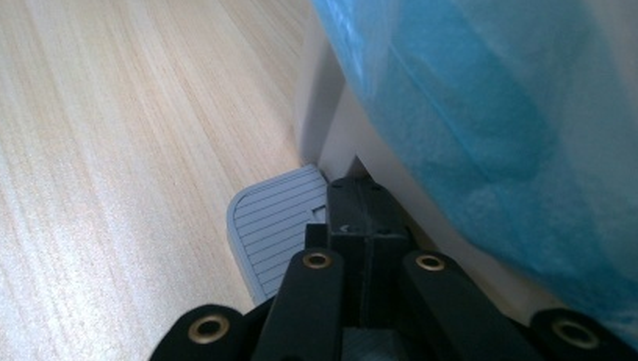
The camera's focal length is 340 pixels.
Q1. Along the viewing direction, how far away is the spot at <261, 252> (cm)? Return JSON.
A1. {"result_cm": 10.2}

Q2. Find the distance between the spot at <163, 219> and the camera. Answer in cm. Return JSON.
A2. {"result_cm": 11.1}

Q3. What is the depth value of the spot at <457, 280> (cm)? Return JSON.
A3. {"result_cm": 6.1}

